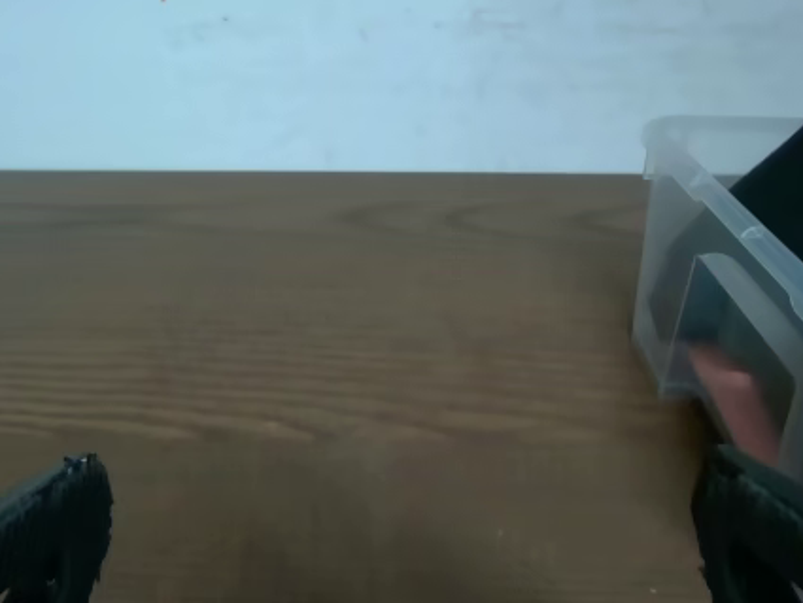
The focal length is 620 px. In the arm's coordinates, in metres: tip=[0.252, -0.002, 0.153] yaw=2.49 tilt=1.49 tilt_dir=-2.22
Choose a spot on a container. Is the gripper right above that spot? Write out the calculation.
Container: pixel (764, 301)
Spot straight below the gripper: below the image
Offset right in the image ~ 0.143 m
Offset up in the image ~ 0.127 m
Image right, in the arm's axes = (cos(yaw), sin(yaw)) = (cos(2.49), sin(2.49)) = (-0.795, 0.606)
Image up, in the arm's axes = (-sin(yaw), cos(yaw)) = (-0.606, -0.795)
Move = offset right * image right + offset up * image up = 0.143 * (-0.795, 0.606) + 0.127 * (-0.606, -0.795) = (-0.191, -0.014) m
Target = tip + move = (0.252, -0.002) + (-0.191, -0.014) = (0.061, -0.016) m
Length of the move = sqrt((-0.191)**2 + (-0.014)**2) = 0.192 m
Lined up (within 0.02 m)? 0.192 >= 0.02, so no
